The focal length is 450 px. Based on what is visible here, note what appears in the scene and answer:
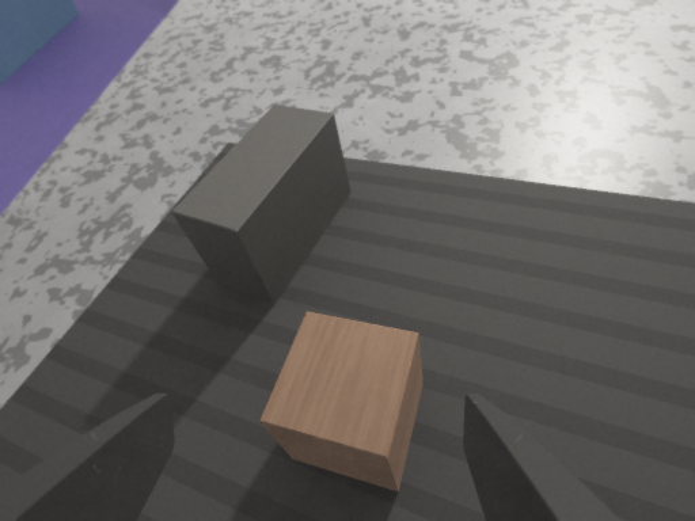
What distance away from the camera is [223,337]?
21.0 centimetres

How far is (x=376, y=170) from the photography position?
10.51 inches

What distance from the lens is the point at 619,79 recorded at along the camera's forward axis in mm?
285

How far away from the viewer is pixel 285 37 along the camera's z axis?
1.330 ft

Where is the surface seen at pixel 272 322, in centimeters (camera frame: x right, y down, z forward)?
(-3.5, 2.9, 21.1)

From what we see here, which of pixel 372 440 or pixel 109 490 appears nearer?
pixel 109 490

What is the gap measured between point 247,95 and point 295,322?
21.9 centimetres

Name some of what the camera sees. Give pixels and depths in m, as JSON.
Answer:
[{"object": "cube", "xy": [348, 398], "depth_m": 0.138}, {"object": "block", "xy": [268, 201], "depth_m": 0.190}]

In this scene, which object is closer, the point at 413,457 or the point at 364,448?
the point at 364,448

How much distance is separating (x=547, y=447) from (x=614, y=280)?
8.2 cm

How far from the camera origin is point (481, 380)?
0.579 feet

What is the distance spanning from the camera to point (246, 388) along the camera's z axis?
7.52 inches

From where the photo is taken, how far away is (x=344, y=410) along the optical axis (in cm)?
13.6

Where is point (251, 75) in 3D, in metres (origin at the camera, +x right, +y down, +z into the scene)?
(-0.079, -0.153, 0.370)

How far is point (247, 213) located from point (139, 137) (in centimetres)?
20.8

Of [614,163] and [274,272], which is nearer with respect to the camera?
[274,272]

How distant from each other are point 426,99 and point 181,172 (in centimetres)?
17.3

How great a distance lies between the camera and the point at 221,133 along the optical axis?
1.056 ft
